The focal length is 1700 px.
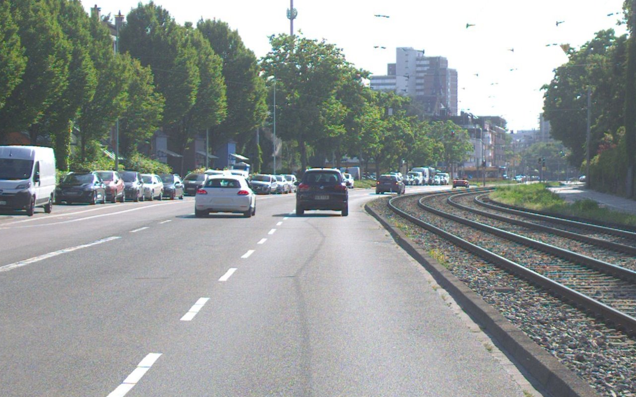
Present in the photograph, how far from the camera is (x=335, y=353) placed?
14.4m

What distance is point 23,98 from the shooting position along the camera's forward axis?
7872cm

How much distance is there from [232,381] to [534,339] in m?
3.25

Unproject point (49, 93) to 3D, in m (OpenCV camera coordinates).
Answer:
(-12.50, -4.85, 79.32)

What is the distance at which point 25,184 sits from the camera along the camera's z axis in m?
60.8

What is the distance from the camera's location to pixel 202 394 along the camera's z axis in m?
11.8

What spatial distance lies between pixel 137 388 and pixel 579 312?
27.7ft

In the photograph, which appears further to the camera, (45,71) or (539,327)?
(45,71)

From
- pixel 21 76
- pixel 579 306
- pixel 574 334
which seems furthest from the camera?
pixel 21 76

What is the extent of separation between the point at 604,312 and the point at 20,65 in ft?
179

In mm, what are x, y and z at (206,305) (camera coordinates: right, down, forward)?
(-1235, 1181, 18833)

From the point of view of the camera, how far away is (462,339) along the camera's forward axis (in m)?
15.7

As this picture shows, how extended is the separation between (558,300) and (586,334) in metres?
4.68

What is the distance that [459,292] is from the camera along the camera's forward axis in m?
21.5

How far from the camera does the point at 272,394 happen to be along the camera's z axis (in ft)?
38.4

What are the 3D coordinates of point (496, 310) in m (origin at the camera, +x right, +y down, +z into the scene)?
(1.88, 1.17, 17.78)

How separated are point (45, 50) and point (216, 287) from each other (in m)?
59.0

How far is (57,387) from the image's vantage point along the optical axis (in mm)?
11806

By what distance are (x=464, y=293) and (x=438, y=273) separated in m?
4.06

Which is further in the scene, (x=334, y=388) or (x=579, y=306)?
(x=579, y=306)

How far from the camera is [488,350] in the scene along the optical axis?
14841 millimetres

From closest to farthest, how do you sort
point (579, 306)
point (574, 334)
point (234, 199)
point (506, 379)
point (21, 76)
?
point (506, 379) < point (574, 334) < point (579, 306) < point (234, 199) < point (21, 76)

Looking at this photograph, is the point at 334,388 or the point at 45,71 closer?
the point at 334,388
